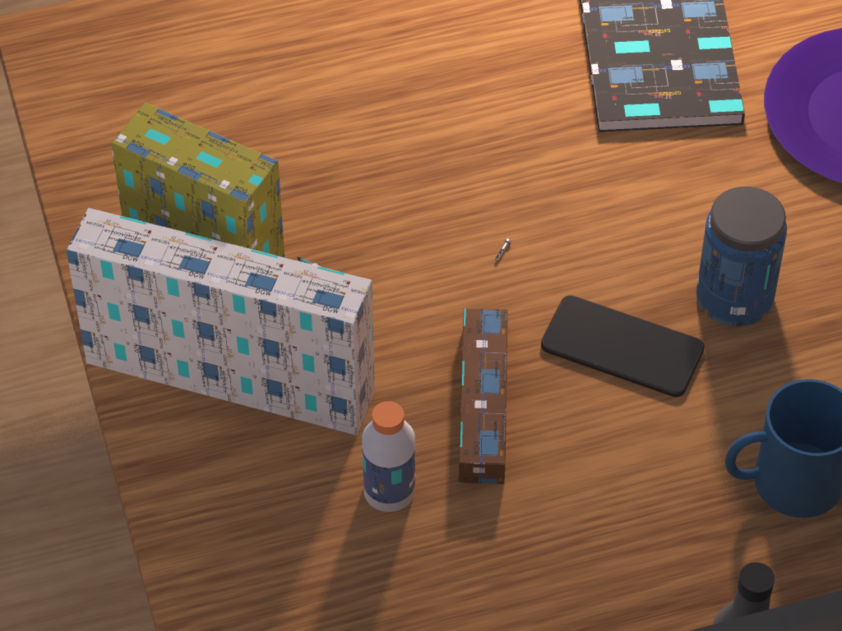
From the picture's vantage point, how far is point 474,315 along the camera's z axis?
2579 millimetres

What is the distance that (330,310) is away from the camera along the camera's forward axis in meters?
2.393

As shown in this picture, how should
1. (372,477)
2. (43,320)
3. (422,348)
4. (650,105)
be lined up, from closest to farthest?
(372,477)
(422,348)
(650,105)
(43,320)

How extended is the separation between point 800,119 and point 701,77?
118mm

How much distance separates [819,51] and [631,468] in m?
0.597

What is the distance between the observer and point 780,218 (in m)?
2.523

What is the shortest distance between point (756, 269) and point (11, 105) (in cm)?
142.7

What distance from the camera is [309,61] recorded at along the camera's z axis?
9.305ft

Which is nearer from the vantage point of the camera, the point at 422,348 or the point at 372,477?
the point at 372,477

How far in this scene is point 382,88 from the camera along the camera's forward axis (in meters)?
2.812

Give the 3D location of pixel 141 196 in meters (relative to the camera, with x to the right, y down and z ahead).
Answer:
(-0.279, -0.119, 2.537)

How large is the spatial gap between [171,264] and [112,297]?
8.6cm

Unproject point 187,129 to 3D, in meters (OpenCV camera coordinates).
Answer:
(-0.231, -0.184, 2.502)

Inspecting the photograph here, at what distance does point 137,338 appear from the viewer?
8.265 ft

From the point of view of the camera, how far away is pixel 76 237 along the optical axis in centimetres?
244.6

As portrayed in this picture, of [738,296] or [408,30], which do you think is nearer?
[738,296]

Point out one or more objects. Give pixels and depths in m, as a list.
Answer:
- bottle (388,458): 2.407 m
- mug (788,467): 2.418 m

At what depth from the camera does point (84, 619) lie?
3.098 m
